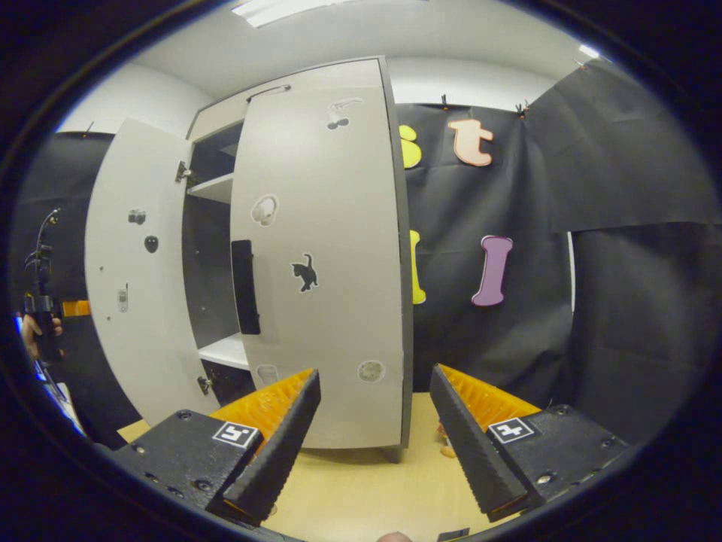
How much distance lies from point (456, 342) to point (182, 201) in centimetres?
101.8

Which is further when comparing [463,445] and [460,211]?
[460,211]

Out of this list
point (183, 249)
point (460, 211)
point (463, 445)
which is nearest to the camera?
point (463, 445)

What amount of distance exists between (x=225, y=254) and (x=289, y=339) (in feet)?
1.253

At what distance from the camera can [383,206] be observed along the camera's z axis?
329 millimetres

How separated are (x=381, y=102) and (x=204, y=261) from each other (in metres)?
0.546

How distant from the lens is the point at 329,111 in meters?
0.325

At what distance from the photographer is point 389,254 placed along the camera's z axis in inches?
13.09

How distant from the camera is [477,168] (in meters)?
0.755

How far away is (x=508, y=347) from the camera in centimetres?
79.1

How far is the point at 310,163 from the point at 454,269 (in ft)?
2.152

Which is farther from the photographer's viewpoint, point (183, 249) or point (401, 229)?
point (183, 249)

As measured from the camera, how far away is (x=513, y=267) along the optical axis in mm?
758

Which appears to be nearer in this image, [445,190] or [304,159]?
[304,159]

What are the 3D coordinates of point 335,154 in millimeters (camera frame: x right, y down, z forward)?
(-41, -203, 328)

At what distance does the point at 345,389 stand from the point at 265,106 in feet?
1.986

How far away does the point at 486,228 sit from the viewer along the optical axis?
0.766 meters

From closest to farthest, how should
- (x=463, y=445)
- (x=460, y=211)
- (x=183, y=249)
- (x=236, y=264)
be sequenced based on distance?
(x=463, y=445) < (x=236, y=264) < (x=183, y=249) < (x=460, y=211)

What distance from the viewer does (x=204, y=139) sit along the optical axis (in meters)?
0.416

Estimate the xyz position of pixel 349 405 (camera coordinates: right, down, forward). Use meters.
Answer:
(-0.022, 0.263, 0.353)

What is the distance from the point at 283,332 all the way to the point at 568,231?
914 millimetres

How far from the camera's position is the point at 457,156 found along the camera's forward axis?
770mm

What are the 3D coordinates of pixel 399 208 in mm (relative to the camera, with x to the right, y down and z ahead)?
(55, -102, 328)
